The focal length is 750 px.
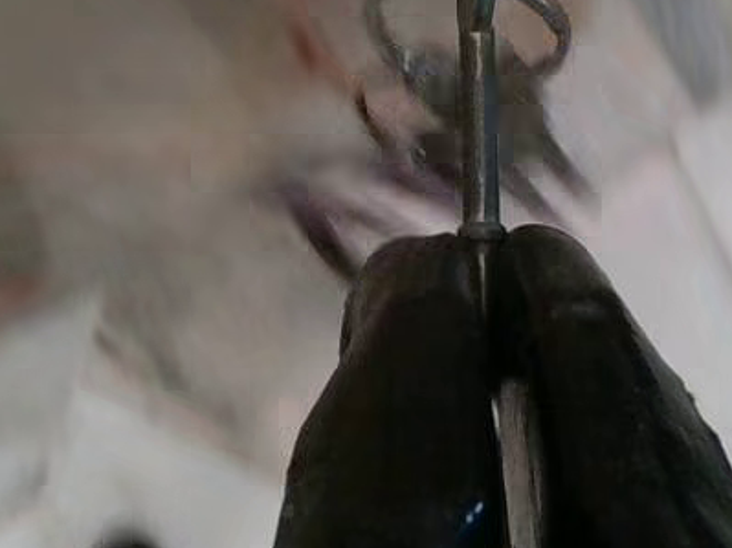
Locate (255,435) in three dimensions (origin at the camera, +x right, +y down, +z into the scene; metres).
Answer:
(-0.097, 0.143, 0.688)

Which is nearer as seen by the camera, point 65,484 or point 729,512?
point 729,512

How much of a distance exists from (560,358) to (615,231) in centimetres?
63.9

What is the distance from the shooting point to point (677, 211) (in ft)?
2.179

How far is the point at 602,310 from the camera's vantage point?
0.071m

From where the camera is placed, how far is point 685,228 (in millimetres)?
662

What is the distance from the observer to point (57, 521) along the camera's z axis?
2.308ft

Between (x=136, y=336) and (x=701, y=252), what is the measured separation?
1.737 ft

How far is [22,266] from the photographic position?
0.756 metres

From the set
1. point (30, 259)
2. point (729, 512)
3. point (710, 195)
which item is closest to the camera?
point (729, 512)

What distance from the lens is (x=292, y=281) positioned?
0.699m

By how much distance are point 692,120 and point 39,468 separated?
68.5 cm

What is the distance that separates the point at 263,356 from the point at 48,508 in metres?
0.232

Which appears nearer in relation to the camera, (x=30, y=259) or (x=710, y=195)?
(x=710, y=195)

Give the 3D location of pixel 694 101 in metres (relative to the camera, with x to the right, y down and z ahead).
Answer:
(0.315, -0.165, 0.676)

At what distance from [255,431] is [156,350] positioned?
120 mm

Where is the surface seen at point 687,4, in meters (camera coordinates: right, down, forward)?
(0.318, -0.267, 0.690)

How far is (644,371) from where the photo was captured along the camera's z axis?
65mm

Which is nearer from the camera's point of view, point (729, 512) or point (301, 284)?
point (729, 512)

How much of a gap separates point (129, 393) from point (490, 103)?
660mm

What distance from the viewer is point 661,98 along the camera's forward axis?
677 mm

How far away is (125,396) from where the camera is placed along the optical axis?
710mm

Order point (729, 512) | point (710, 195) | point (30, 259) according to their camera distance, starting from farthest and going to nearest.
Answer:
1. point (30, 259)
2. point (710, 195)
3. point (729, 512)
